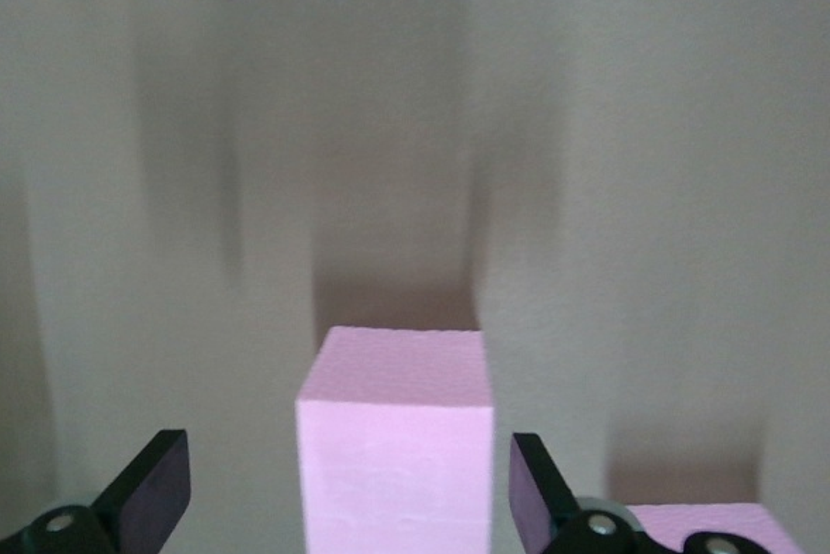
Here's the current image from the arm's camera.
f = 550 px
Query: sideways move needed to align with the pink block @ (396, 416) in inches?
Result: 0.6 inches right
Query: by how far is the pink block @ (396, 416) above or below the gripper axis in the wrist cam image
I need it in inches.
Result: 0.6 inches up
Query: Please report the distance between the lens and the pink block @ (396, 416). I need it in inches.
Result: 6.4 inches
